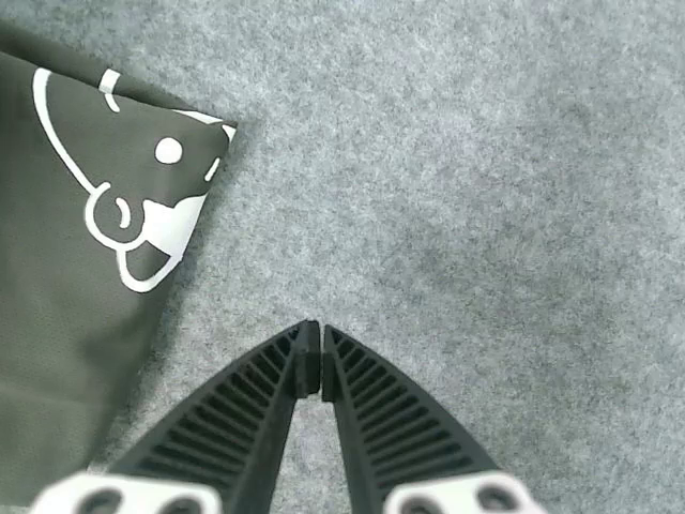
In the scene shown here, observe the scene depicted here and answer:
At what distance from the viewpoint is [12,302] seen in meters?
0.191

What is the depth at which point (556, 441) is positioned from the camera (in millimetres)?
220

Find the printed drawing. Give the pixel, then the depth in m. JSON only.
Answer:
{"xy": [134, 230], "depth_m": 0.197}

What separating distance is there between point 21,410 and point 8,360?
0.021 meters

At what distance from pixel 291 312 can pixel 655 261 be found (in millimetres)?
168

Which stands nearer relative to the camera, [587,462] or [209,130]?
[209,130]

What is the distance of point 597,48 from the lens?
0.221 m

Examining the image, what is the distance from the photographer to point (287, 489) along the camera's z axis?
20.6cm

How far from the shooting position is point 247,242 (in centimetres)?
20.3

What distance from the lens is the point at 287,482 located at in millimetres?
206

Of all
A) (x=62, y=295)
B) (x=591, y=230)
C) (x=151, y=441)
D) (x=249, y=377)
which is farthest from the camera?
(x=591, y=230)

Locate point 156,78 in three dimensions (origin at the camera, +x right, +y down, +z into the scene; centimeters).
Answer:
(-8.0, -7.3, 19.8)

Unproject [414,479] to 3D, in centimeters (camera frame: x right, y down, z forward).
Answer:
(1.0, 3.7, 8.1)

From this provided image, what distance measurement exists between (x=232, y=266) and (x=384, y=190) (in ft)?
0.238

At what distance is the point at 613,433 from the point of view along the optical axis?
223mm

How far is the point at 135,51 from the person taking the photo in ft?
0.644

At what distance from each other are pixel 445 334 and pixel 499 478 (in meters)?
0.138

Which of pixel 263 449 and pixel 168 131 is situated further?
pixel 168 131
